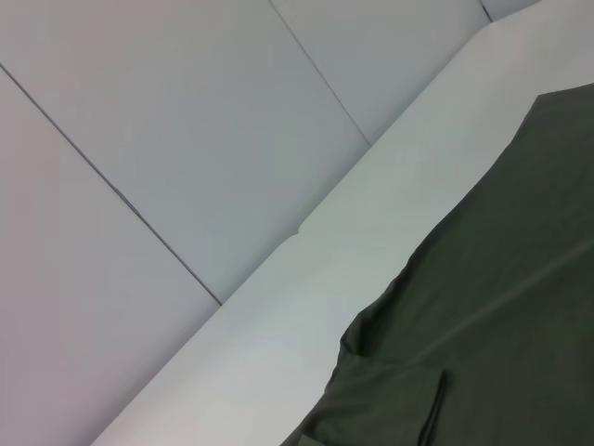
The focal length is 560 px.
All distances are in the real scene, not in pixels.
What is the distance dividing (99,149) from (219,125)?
0.180 m

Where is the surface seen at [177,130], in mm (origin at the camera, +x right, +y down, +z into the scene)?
(-182, -139, 825)

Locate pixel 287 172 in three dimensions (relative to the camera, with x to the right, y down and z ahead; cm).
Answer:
(-2.4, -8.8, 92.2)

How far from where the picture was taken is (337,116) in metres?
0.972

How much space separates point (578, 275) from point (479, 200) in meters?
0.189

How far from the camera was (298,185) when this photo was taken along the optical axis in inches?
36.74

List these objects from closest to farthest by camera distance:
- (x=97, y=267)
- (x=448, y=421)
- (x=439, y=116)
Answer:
(x=448, y=421) < (x=97, y=267) < (x=439, y=116)

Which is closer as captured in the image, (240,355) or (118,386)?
(240,355)

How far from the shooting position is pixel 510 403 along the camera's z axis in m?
0.352

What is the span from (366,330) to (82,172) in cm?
46.2

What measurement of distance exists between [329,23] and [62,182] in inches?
19.99

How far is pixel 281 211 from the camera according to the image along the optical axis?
0.917 meters

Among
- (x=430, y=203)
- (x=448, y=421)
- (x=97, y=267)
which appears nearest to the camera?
(x=448, y=421)

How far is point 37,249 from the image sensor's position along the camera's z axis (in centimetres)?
73.2

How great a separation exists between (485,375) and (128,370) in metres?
0.562

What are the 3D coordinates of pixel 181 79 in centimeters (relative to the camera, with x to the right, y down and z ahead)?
(-17.6, -21.4, 82.6)

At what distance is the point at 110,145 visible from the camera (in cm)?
77.7

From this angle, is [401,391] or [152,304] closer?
[401,391]

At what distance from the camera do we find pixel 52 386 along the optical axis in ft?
2.439

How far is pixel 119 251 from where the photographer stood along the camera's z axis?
2.577 ft

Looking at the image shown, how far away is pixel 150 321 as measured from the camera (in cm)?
81.0

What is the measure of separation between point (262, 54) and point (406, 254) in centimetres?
45.7

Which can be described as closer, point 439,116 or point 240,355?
point 240,355
